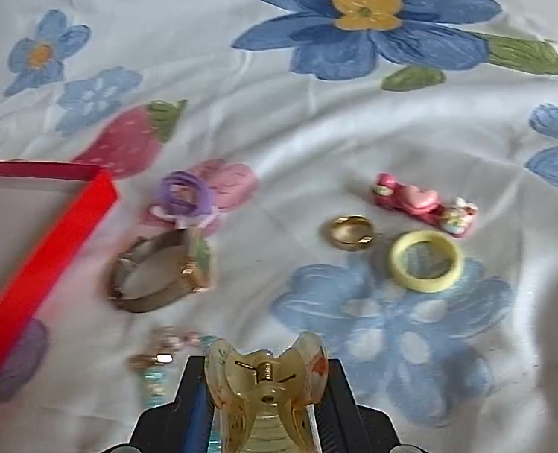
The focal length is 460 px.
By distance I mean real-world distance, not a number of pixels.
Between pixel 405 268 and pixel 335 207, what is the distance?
0.207 feet

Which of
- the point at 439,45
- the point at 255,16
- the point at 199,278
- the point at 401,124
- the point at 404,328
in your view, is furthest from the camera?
the point at 255,16

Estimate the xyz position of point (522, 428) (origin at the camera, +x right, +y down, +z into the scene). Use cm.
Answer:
(9.5, 7.6, 14.7)

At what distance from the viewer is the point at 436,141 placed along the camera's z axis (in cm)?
28.6

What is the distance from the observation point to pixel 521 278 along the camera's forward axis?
199mm

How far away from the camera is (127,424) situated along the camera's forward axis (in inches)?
7.19

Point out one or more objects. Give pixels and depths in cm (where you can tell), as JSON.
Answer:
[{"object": "gold ring", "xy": [351, 232]}, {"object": "yellow ring", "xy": [425, 258]}, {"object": "pink clip", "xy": [425, 197], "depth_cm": 24.2}]

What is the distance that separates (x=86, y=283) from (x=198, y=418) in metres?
0.193

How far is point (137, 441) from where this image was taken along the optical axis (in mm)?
83

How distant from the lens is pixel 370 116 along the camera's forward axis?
0.318m

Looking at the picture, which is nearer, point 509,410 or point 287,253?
point 509,410

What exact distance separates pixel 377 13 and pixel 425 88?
0.573ft

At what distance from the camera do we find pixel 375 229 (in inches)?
9.71

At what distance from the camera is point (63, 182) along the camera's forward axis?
31.9 cm

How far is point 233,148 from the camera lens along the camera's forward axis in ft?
1.099

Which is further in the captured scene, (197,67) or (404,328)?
(197,67)

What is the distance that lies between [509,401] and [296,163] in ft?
0.655

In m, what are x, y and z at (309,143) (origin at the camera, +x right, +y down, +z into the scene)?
(0.021, -0.057, 0.313)
